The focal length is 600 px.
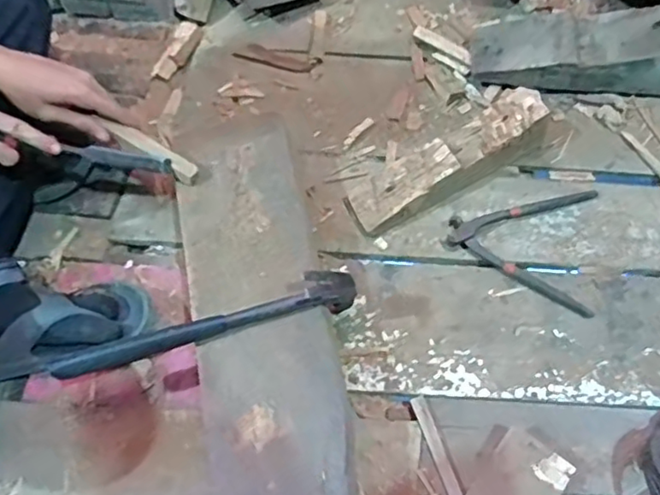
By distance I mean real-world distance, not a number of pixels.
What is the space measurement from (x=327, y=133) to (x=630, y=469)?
24.46 inches

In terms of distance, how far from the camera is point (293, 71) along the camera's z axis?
979 millimetres

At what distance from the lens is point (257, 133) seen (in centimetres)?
85.0

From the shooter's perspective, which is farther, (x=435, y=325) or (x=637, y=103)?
(x=637, y=103)

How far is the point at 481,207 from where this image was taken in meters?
0.824

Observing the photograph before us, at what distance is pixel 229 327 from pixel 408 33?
573 mm

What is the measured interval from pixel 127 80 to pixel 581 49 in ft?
2.293

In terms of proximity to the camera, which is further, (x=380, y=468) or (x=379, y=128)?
(x=379, y=128)

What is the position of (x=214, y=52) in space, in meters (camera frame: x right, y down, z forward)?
(-0.172, -0.311, 1.039)

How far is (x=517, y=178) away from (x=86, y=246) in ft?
1.981

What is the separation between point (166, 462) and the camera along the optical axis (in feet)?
2.472

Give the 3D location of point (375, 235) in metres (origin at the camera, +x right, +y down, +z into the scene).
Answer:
(0.068, -0.016, 0.827)

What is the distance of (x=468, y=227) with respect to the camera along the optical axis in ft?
2.515

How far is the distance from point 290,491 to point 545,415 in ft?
1.008

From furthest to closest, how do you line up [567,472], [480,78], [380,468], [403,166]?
[480,78] → [403,166] → [380,468] → [567,472]

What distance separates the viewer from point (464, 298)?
76.8 cm

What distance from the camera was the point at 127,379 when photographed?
2.645ft

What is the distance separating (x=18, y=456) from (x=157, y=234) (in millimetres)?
313

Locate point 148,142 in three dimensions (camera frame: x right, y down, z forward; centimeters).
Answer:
(-21.0, -12.7, 80.3)

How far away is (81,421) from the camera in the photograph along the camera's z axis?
2.605 ft

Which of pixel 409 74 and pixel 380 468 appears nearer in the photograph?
pixel 380 468

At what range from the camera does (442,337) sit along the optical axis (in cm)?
75.3

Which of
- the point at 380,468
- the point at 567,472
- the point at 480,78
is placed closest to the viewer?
the point at 567,472
